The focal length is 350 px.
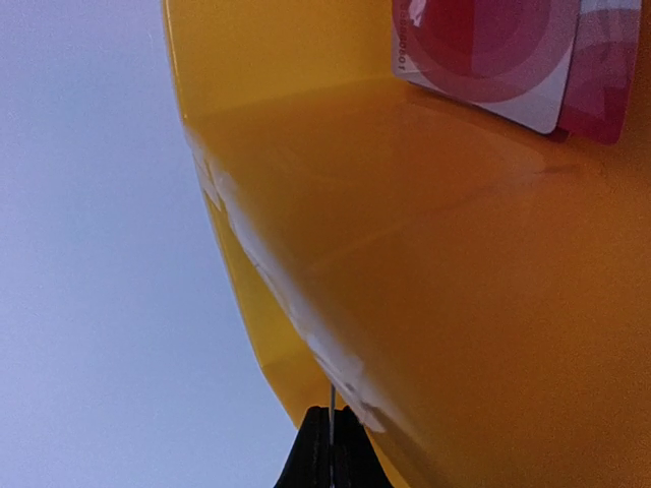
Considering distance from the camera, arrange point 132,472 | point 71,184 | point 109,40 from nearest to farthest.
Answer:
point 109,40
point 71,184
point 132,472

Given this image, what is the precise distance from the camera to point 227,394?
1.224ft

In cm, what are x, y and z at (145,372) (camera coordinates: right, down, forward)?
(-18.9, 13.6, 31.2)

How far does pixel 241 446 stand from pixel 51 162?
0.415 meters

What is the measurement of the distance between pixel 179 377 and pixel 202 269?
0.428ft

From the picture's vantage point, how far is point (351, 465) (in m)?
0.063

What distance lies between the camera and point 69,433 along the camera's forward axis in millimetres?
281

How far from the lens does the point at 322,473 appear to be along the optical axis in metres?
0.063

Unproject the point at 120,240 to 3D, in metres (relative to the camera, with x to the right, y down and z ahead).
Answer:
(-0.178, -0.001, 0.263)

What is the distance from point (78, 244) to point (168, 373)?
166 mm

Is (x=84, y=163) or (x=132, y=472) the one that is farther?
(x=132, y=472)

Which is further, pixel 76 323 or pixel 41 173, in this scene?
pixel 76 323

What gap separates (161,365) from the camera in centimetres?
31.8

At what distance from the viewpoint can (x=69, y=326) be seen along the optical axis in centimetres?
25.7

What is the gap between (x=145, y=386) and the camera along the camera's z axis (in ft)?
1.037

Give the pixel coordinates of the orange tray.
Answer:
[437, 275]

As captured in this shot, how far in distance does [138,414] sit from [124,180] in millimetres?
261

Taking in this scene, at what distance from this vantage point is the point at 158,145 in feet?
0.839
